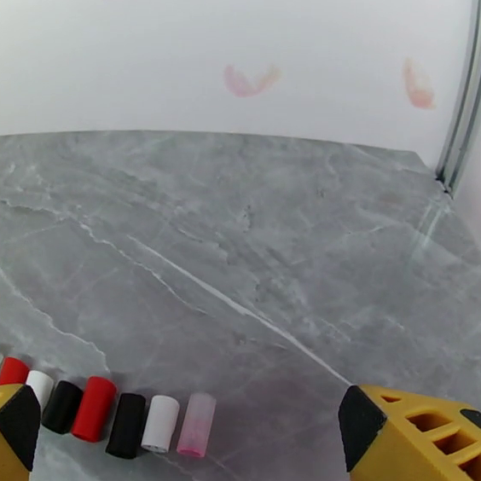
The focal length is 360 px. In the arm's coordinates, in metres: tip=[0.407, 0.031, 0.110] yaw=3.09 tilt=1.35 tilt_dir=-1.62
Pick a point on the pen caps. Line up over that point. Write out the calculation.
Pen caps: at (93, 408)
Going straight down, the gripper lands at: (193, 478)
Offset right in the image: about -0.055 m
Offset up in the image: about 0.036 m
Image right, in the arm's axes = (cos(yaw), sin(yaw)) = (cos(3.09), sin(3.09)) = (-0.999, 0.052)
Image up, in the arm's axes = (-sin(yaw), cos(yaw)) = (-0.052, -0.999)
Move = offset right * image right + offset up * image up = -0.055 * (-0.999, 0.052) + 0.036 * (-0.052, -0.999) = (0.053, -0.039) m
New position = tip + move = (0.407, 0.031) + (0.053, -0.039) = (0.460, -0.008) m
Distance to move = sqrt(0.053^2 + (-0.039)^2) = 0.066 m
Lined up before moving (within 0.02 m)? 0.066 >= 0.02, so no
